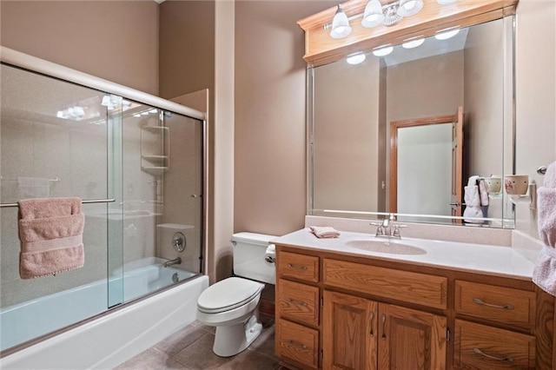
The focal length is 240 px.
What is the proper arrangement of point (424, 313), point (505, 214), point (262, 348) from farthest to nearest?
1. point (262, 348)
2. point (505, 214)
3. point (424, 313)

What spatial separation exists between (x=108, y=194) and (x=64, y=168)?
35 cm

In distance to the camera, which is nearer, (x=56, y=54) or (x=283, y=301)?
(x=283, y=301)

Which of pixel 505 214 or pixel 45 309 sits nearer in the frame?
pixel 505 214

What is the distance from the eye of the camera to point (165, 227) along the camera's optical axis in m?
2.45

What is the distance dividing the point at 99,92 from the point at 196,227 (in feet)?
4.28

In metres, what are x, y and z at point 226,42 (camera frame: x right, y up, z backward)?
(-0.49, 1.34, -2.30)

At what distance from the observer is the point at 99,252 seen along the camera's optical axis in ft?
6.81

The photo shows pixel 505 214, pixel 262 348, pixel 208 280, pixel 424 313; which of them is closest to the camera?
pixel 424 313

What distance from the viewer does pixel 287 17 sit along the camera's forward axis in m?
2.07

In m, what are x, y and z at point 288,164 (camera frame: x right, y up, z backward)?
(0.09, 0.18, -2.09)

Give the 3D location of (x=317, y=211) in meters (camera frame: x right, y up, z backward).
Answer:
(0.32, -0.21, -1.97)

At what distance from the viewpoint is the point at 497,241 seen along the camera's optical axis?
1.37 metres

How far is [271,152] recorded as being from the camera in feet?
7.14

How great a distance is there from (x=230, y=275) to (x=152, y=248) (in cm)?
83

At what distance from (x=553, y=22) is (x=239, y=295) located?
2066mm

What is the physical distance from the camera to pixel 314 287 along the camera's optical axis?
1.36 m

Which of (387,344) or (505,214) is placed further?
(505,214)

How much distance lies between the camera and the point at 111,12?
87.9 inches

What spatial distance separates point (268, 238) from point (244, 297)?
532 mm

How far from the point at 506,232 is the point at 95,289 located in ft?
9.39

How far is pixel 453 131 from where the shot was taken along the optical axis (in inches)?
59.8

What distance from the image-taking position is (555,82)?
96 cm
